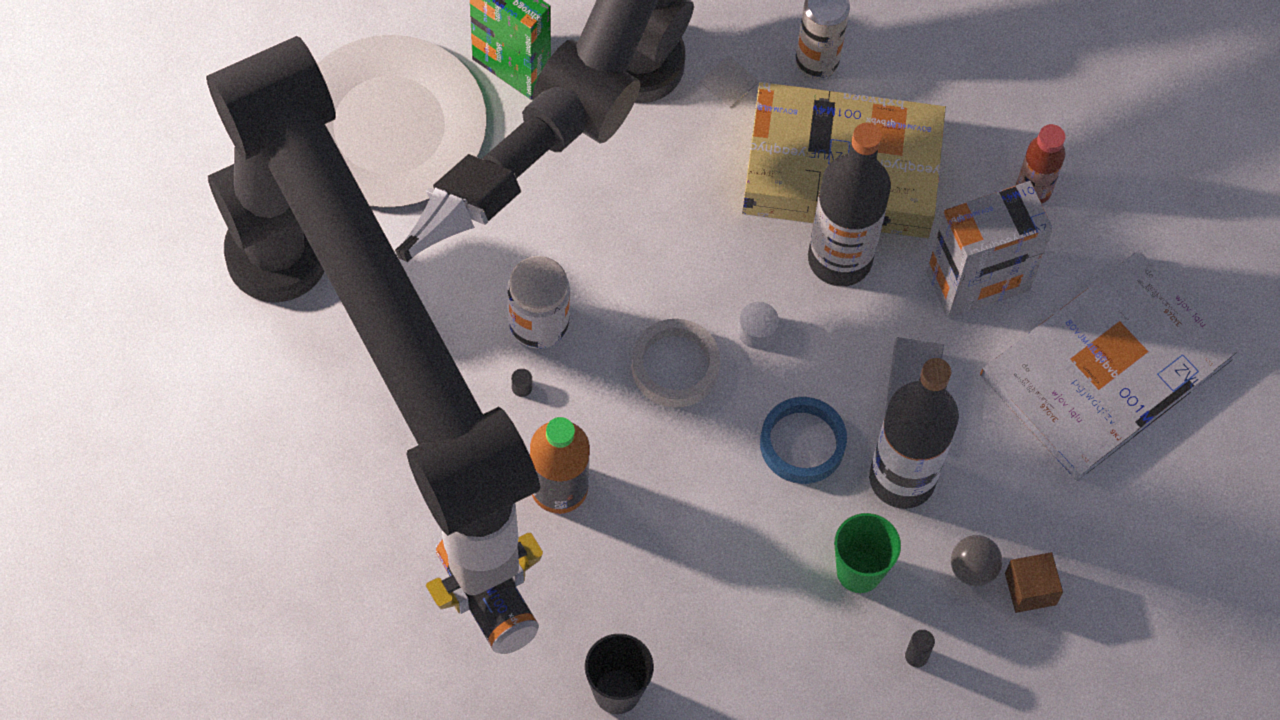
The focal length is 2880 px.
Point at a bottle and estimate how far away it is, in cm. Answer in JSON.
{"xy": [915, 438], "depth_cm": 303.2}
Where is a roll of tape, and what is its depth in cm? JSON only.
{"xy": [675, 331], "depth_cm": 327.1}
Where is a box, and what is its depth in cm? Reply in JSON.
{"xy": [824, 134], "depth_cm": 332.8}
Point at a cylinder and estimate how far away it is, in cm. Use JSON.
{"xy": [758, 325], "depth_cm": 325.7}
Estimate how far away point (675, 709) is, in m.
3.109
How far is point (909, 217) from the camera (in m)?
3.300
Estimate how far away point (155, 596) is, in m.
3.141
